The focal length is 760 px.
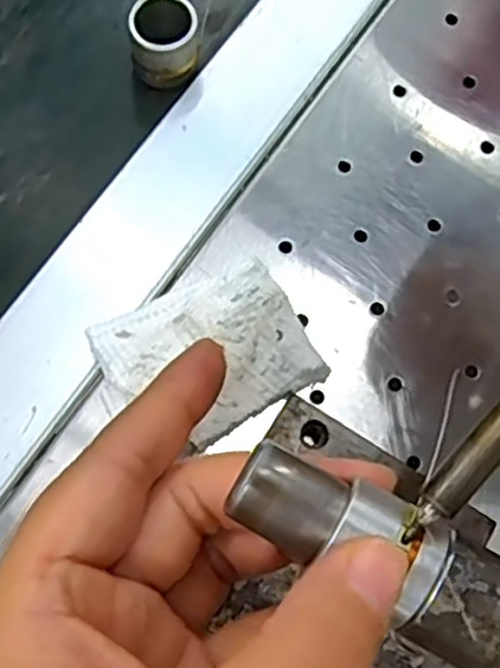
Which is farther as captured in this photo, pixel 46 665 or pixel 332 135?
pixel 332 135

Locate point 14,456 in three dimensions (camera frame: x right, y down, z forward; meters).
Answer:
(-0.078, 0.041, 0.247)

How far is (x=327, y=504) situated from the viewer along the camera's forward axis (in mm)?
160

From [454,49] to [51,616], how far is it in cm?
25.8

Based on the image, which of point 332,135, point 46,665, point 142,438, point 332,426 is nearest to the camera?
point 46,665

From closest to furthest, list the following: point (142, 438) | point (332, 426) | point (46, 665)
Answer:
point (46, 665)
point (142, 438)
point (332, 426)

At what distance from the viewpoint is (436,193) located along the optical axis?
0.288 meters

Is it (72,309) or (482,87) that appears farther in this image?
(482,87)

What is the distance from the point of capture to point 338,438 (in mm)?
248

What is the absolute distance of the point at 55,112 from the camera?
289 millimetres

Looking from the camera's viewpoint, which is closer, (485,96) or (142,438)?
(142,438)

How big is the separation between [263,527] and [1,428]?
0.124 meters

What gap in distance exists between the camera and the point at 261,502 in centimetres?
15.9

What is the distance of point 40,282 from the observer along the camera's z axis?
10.36 inches

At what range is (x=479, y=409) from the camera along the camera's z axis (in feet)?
0.869

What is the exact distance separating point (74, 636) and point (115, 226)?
0.535ft

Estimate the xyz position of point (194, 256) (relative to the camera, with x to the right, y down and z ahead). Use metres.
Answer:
(-0.020, -0.027, 0.275)

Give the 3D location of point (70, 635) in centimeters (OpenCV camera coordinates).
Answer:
(-3.5, 5.8, 14.2)

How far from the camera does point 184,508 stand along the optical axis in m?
0.180

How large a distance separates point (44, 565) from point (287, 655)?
53 mm

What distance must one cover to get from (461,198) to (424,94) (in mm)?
44

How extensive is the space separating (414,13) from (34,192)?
0.529 ft

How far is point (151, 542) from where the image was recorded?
17.5 cm
